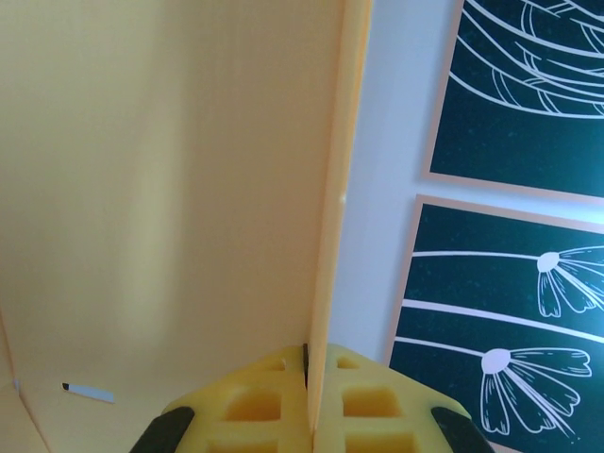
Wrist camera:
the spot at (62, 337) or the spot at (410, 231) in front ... the spot at (62, 337)
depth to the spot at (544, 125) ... 46.1 centimetres
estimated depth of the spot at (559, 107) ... 45.4 centimetres
